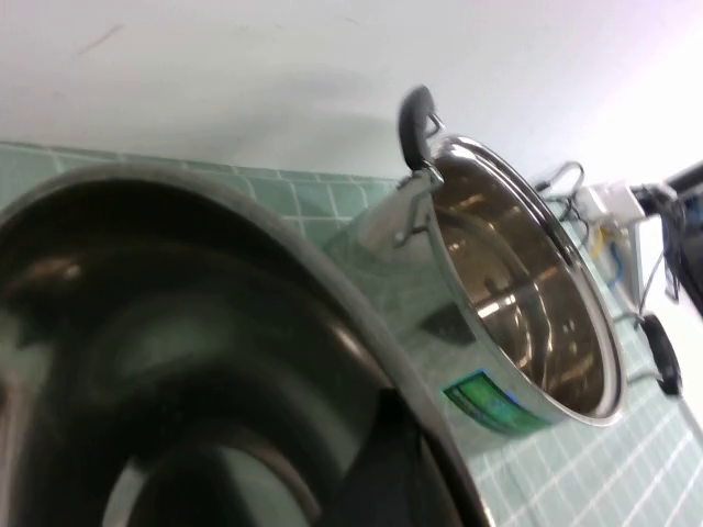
### Of the two, pixel (422, 213) and pixel (616, 287), which one is farther back?
Pixel (616, 287)

### Tell me the distance from the camera to pixel (167, 49). Answer in centimeters.
34 centimetres

### From the viewpoint of this shot, is pixel (38, 174) under 30 centimetres away?
No

